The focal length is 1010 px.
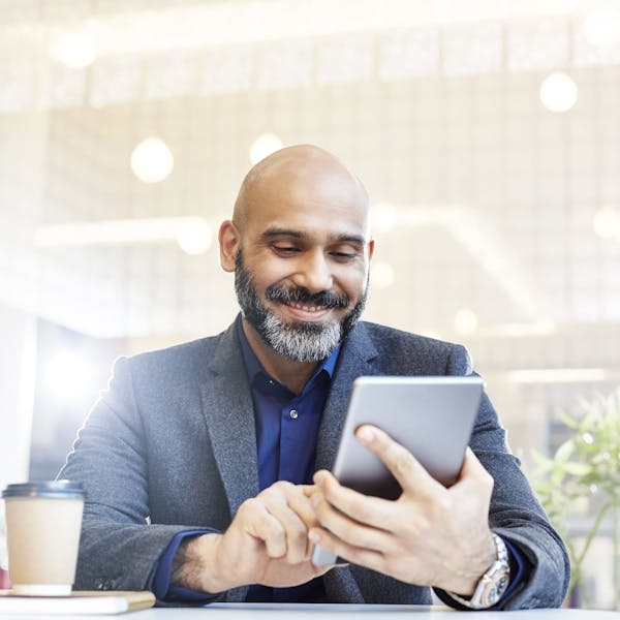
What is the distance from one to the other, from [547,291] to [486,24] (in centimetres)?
112

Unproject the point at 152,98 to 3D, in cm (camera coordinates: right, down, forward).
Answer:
(-68, -91, 438)

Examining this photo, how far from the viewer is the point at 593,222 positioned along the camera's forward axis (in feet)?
12.9

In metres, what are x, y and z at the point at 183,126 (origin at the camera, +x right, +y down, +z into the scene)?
(-0.54, -0.79, 4.34)

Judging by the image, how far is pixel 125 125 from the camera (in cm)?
439

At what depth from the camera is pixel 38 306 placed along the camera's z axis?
13.9 feet

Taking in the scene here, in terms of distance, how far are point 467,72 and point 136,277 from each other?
1.61 metres

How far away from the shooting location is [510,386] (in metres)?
3.87

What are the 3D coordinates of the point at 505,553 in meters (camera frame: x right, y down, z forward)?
(0.20, 0.25, 1.06)

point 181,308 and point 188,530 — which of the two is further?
point 181,308

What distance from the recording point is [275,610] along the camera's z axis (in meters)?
1.02

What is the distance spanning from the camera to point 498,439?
1.40m

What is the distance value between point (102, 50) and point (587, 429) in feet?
9.00

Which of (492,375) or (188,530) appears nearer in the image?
(188,530)

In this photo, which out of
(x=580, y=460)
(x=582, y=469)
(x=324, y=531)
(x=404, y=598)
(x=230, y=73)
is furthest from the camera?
(x=230, y=73)

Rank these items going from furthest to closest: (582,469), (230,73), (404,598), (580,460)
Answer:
(230,73)
(580,460)
(582,469)
(404,598)

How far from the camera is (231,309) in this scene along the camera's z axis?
13.6 ft

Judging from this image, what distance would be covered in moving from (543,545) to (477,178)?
10.1 feet

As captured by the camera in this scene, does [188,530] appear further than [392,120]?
No

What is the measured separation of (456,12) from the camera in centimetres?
416

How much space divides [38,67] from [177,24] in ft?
2.15

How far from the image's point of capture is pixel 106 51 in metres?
4.43

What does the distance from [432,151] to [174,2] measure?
131 centimetres
